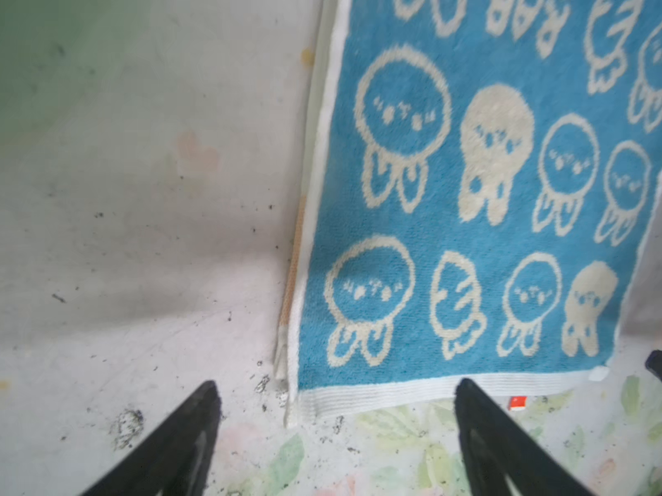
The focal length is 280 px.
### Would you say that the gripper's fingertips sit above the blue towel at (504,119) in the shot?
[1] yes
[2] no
[2]

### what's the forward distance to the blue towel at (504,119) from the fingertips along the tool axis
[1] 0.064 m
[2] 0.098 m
[2]

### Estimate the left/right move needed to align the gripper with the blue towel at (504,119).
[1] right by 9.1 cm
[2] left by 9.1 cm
[1]

